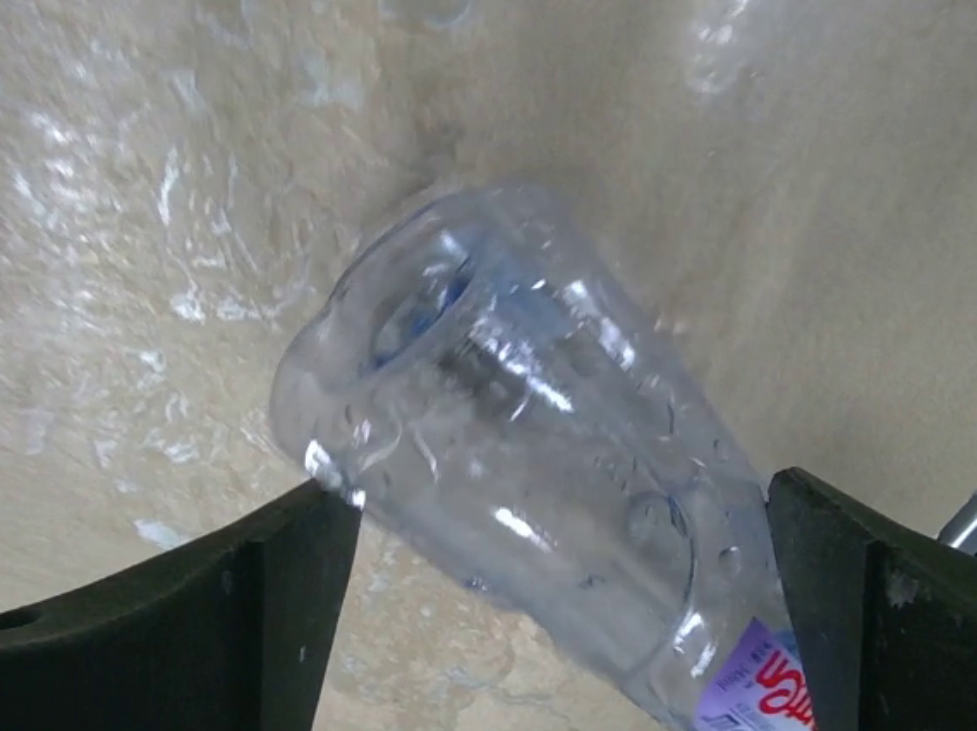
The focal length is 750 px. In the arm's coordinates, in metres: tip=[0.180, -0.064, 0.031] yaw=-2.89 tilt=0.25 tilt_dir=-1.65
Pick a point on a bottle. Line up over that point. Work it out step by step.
Bottle: at (490, 404)
Spot straight below the gripper: (564, 483)
Error right in the image ≈ -0.013 m
Error up in the image ≈ 0.026 m
Image right, in the arm's axes = (cos(yaw), sin(yaw)) = (cos(-2.89), sin(-2.89)) = (-0.969, -0.249)
Image up, in the arm's axes = (-sin(yaw), cos(yaw)) = (0.249, -0.969)
Move = error right × image right + error up × image up = -0.013 × (-0.969, -0.249) + 0.026 × (0.249, -0.969) = (0.019, -0.022) m
Goal = tip + move = (0.180, -0.064) + (0.019, -0.022) = (0.199, -0.086) m
Length of the move = √(0.019² + (-0.022)²) = 0.029 m
Lined up to begin with (within 0.02 m)? 0.029 ≥ 0.02, so no
